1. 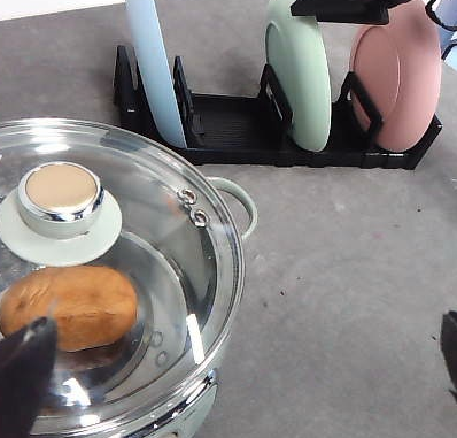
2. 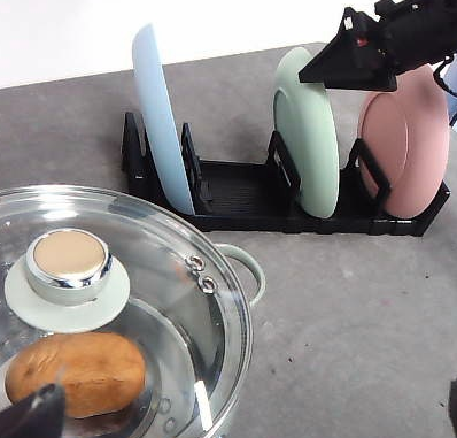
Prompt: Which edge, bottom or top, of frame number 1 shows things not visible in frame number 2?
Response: Bottom.

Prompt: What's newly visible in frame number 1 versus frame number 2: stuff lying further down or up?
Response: Down.

